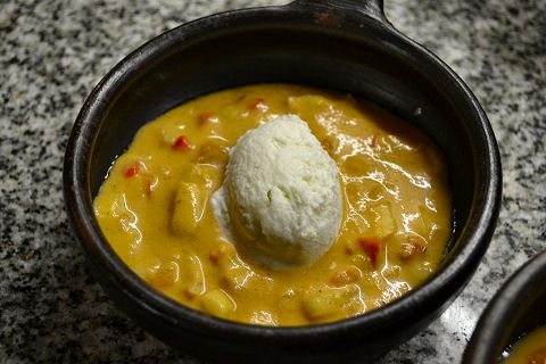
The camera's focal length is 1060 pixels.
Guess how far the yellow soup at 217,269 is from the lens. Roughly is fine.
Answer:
16 inches
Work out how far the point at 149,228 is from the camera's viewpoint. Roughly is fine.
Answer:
16 inches
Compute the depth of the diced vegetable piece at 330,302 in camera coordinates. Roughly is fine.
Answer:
15 inches
